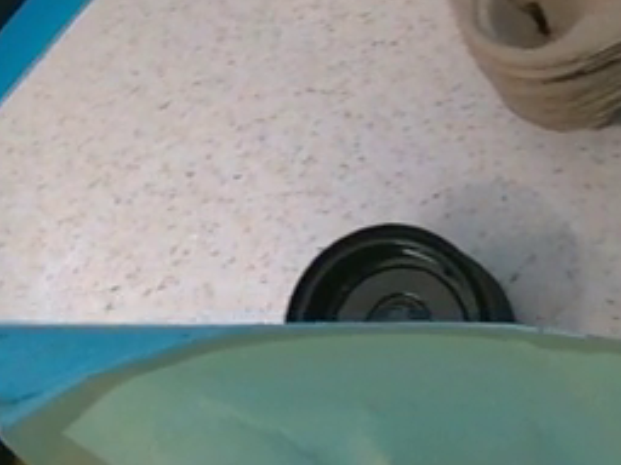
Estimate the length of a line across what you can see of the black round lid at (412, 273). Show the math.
Actual size ≈ 7.5 cm
Endpoints: (306, 273), (486, 273)
Size in the image = 486 − 306 = 180 px
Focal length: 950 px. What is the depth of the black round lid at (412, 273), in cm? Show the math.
Distance = focal length × actual size ÷ size in the image = 950 × 7.5 ÷ 180 = 39.6 cm
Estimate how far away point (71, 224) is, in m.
0.584
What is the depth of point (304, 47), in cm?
54.5
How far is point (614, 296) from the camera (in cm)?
41.4
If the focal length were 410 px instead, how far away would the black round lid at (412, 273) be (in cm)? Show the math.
Distance = focal length × actual size ÷ size in the image = 410 × 7.5 ÷ 180 = 17.1 cm
